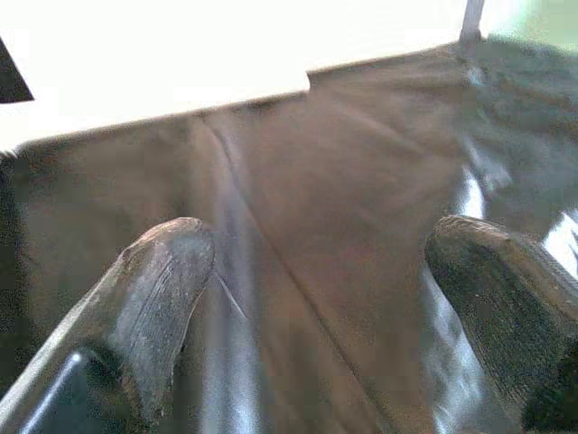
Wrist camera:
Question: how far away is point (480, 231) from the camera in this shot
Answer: It's about 81 millimetres away.

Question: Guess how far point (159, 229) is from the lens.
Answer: Approximately 84 millimetres.

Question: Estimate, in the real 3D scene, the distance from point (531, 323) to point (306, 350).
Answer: Estimated: 179 millimetres.

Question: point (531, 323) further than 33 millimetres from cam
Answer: Yes.

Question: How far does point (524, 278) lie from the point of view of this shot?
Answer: Depth: 66 millimetres.

